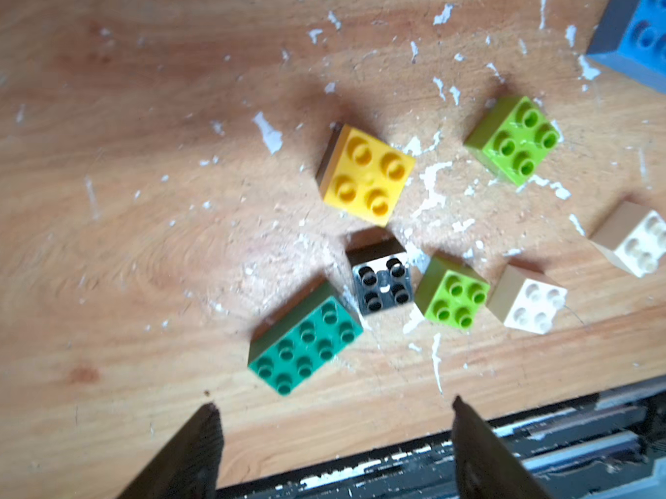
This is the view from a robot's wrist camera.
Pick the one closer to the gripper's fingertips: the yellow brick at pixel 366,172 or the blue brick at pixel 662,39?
the yellow brick
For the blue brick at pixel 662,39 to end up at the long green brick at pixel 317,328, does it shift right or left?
left
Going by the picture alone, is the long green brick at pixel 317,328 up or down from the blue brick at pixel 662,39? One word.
down
